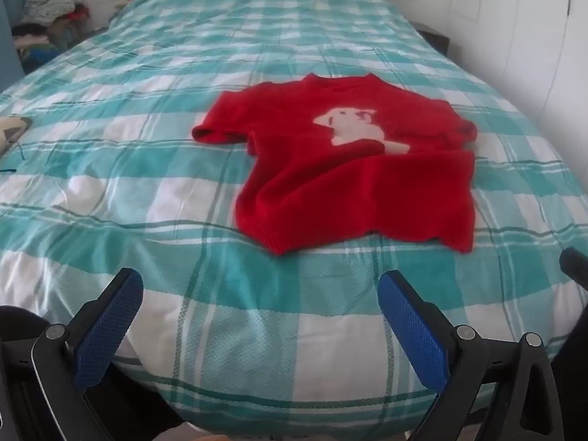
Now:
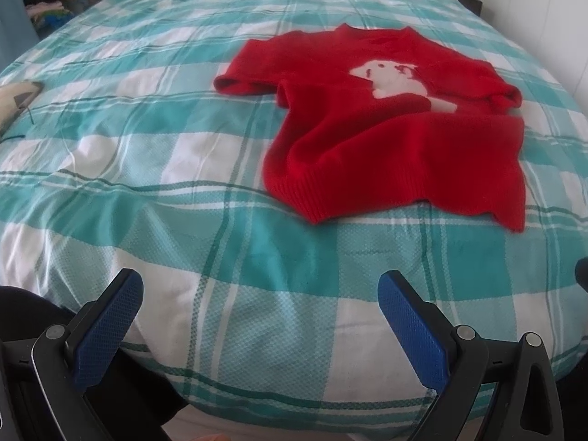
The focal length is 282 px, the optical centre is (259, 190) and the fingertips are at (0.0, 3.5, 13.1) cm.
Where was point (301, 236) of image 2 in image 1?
[267, 264]
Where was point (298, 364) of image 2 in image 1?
[268, 369]
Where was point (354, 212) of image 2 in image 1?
[312, 244]
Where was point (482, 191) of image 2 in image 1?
[431, 220]
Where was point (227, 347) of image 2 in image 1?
[207, 356]
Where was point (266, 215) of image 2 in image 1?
[238, 248]
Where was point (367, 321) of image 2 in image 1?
[325, 332]
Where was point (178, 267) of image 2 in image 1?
[164, 291]
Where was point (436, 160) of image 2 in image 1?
[386, 197]
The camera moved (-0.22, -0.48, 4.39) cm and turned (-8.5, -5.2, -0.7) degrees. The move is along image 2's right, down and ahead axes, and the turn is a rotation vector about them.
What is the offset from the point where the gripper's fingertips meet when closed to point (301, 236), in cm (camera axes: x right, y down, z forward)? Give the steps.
Same point in image 1: (267, 264)
Lens distortion: too large to triangulate
Depth ≈ 21.0 cm
Right of the camera = (x - centre x) × depth / focal length = (301 - 259) × 21.0 / 282 = 3.1 cm
Down from the camera = (y - centre y) × depth / focal length = (236 - 190) × 21.0 / 282 = 3.4 cm
Offset = (right, down, depth) - fingertips = (3.1, 3.4, 21.0) - (0.0, 3.5, 13.1) = (3.1, -0.1, 7.9) cm
Between the fingers? no
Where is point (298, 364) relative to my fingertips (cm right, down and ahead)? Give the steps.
Same point in image 1: (268, 369)
Lens distortion: large, but it mostly cancels out here
Without the rotation = (268, 369) rotated by (8.5, 5.2, 0.7) degrees = (290, 316)
Disparity in y = 316 - 364 = -48 px
Pixels from centre = 316 - 190 = 126 px
Depth = (focal length × move down - pixels from centre × move ahead) / disparity = (282 × (-0.48) - 126 × 4.39) / (-48) = (-135.36 - 553.14) / (-48) = -688.5 / (-48) = 14.3 cm
Right of the camera ≈ 2.3 cm
Down from the camera ≈ 10.3 cm
Offset = (right, down, depth) - fingertips = (2.3, 10.3, 14.3) - (0.0, 3.5, 13.1) = (2.3, 6.8, 1.2) cm
Between the fingers? no
